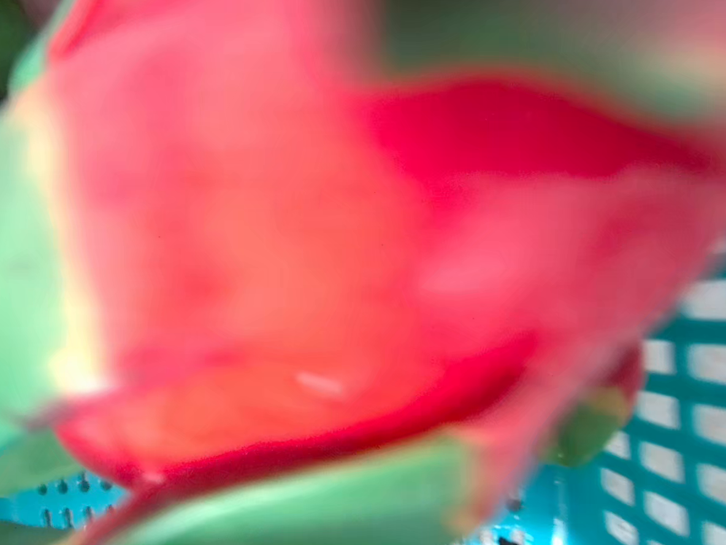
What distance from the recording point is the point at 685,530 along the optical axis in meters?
0.09

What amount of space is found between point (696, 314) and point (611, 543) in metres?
0.06

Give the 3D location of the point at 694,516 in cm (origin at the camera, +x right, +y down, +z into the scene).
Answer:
(6.6, 4.5, 8.4)

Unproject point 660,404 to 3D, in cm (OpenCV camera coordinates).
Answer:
(6.3, 2.7, 9.1)

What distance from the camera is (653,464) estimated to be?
0.304ft

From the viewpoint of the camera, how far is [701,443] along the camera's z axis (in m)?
0.08

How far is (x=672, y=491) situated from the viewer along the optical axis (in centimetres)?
8.8

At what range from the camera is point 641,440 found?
0.10m

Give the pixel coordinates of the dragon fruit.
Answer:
(295, 253)

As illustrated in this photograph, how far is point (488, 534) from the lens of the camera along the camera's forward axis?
12.3 centimetres

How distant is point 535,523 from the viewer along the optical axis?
0.12 m

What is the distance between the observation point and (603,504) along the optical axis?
10.8 centimetres
